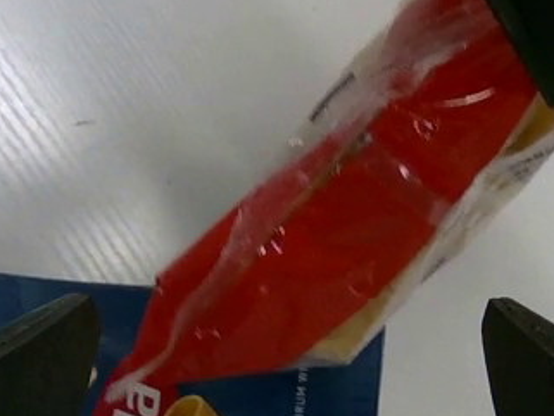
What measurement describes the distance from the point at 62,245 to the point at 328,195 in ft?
0.696

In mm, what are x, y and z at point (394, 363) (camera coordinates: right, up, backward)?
(63, -84, -360)

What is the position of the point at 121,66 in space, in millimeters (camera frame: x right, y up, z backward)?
(-78, 71, -348)

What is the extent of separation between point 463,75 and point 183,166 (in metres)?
0.222

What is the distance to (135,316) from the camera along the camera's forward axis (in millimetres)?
264

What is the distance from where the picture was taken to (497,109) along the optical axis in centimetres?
14.7

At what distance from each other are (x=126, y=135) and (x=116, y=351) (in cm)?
12.4

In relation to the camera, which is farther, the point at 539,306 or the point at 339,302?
the point at 539,306

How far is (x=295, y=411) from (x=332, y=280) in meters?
0.131

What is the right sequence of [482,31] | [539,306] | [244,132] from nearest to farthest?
[482,31] < [244,132] < [539,306]

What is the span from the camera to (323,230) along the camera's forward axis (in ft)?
0.509

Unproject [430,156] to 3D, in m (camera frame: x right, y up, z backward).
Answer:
(0.034, 0.011, -0.148)

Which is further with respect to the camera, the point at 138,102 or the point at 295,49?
the point at 295,49

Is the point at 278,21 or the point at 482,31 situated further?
the point at 278,21

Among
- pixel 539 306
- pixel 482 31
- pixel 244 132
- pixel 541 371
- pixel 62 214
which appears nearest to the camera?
pixel 541 371

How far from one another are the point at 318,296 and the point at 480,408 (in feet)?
0.815

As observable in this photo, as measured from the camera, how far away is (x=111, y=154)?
1.119 feet

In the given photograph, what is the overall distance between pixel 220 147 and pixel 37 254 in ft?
0.340

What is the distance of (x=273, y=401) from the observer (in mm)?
272

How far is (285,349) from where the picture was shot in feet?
0.557

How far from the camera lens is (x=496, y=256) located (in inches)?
15.09

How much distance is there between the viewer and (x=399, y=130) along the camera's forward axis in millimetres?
146

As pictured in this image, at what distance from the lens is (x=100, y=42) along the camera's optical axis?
34.7cm
